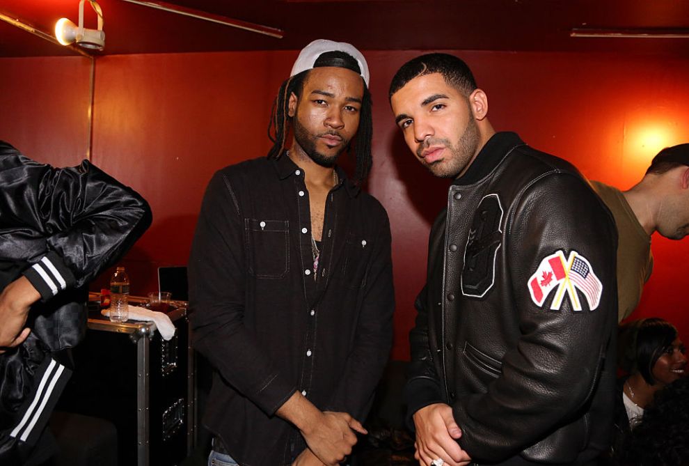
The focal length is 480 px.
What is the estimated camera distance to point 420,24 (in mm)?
3461

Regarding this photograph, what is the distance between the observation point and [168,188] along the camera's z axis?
4.60 metres

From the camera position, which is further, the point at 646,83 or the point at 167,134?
the point at 167,134

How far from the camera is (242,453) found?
1.66 meters

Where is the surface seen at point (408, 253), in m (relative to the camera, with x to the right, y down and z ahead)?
(0.55, 0.18, 4.17)

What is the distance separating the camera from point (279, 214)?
5.82ft

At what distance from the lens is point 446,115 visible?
57.5 inches

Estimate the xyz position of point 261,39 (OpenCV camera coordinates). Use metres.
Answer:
(-0.69, -1.60, 3.97)

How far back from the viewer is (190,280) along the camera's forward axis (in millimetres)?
1689

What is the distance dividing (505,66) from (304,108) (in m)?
2.72

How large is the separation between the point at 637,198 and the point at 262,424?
6.12 ft

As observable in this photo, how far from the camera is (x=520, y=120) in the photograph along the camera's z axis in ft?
13.0

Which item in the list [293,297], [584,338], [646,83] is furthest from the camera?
[646,83]

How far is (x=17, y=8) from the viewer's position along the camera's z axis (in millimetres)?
3668

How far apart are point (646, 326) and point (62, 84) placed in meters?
5.59

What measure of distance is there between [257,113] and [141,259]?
71.9 inches

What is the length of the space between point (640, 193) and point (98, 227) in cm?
222

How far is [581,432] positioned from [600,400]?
0.33ft

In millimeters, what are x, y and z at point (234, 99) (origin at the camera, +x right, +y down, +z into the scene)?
(-1012, -1220, 4391)

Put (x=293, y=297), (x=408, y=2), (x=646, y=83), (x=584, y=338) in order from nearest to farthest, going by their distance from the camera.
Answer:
(x=584, y=338)
(x=293, y=297)
(x=408, y=2)
(x=646, y=83)

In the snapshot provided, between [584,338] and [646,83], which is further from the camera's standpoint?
[646,83]

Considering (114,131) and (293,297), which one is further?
(114,131)

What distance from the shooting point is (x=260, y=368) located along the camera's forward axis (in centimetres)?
159
